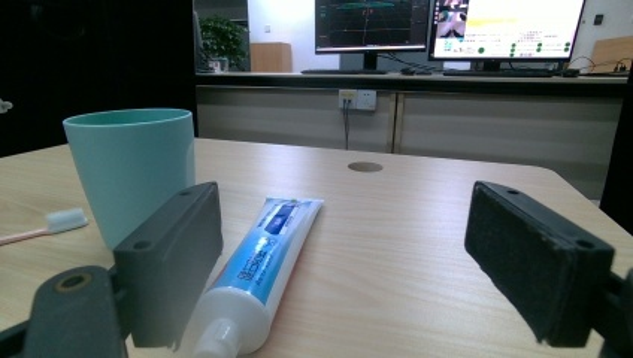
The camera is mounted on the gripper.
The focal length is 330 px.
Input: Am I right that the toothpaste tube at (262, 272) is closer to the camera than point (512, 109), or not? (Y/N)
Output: Y
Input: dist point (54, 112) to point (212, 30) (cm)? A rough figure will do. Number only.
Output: 145
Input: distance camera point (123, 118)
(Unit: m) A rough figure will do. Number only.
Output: 0.28
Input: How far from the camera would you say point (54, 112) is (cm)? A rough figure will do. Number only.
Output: 99
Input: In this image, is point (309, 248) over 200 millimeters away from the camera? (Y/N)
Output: Y
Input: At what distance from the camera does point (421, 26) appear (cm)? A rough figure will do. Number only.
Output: 160
